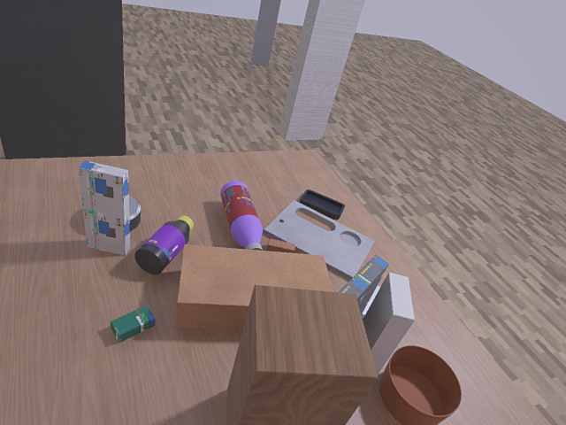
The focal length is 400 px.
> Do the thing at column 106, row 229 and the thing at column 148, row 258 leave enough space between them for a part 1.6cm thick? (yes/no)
Yes.
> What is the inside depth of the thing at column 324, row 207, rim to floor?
0.8cm.
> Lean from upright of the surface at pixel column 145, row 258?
0 degrees.
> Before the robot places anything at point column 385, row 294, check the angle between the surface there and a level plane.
90 degrees.
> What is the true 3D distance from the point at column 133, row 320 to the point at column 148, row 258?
10.6cm.
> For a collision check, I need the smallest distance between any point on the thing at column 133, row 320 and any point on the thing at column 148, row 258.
6.8cm.
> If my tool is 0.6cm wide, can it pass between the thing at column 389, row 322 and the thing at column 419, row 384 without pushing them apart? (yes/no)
Yes.
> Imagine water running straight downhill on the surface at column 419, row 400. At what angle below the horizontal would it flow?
0 degrees.
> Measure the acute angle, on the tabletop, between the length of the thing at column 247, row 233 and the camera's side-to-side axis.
73 degrees.
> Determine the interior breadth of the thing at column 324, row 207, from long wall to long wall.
4.1cm.
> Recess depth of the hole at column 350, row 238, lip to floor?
0.9cm.
